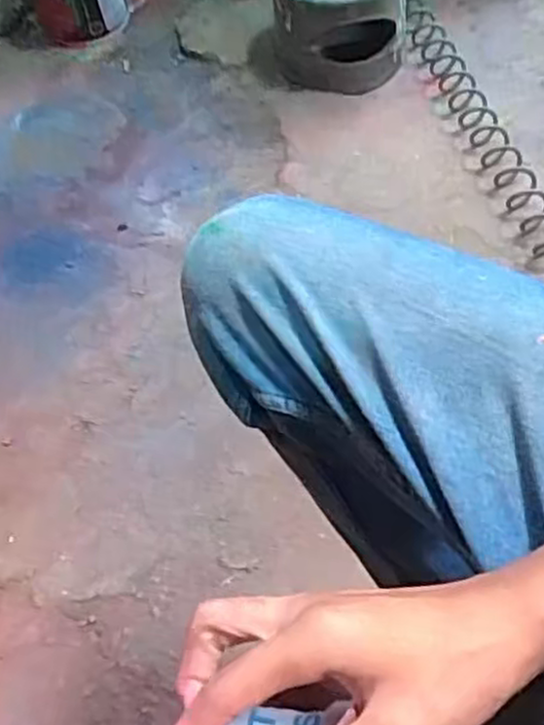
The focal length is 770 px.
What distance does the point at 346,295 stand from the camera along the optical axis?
38.5 cm

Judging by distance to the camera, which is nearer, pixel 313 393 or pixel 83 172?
pixel 313 393

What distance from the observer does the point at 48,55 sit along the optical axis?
1.58 metres

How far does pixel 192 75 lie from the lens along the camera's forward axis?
1525 millimetres

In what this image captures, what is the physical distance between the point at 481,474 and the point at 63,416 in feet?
2.80

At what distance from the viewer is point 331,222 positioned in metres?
0.41

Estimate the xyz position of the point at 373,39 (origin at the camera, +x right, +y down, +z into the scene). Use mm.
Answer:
(183, -585, 1370)

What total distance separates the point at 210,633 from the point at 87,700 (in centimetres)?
69.8

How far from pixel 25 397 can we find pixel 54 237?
0.32m

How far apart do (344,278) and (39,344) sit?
0.88 meters

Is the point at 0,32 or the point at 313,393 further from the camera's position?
the point at 0,32

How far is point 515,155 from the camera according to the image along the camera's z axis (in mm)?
1242

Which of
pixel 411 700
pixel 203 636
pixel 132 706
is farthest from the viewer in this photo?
pixel 132 706

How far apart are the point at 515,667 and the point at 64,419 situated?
92.3 cm

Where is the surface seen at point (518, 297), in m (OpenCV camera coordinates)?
(0.122, -0.032, 0.373)

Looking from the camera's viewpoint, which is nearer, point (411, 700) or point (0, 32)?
point (411, 700)

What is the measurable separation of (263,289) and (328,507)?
17.4 cm

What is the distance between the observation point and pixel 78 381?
44.89 inches

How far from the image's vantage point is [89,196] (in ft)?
4.47

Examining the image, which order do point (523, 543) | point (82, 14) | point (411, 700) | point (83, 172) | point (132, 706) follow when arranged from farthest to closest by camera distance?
point (82, 14), point (83, 172), point (132, 706), point (523, 543), point (411, 700)

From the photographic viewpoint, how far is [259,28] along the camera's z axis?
156.5cm

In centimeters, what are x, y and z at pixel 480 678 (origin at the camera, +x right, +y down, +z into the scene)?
(7.3, 11.1, 26.6)

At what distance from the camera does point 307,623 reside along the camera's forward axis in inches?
11.12
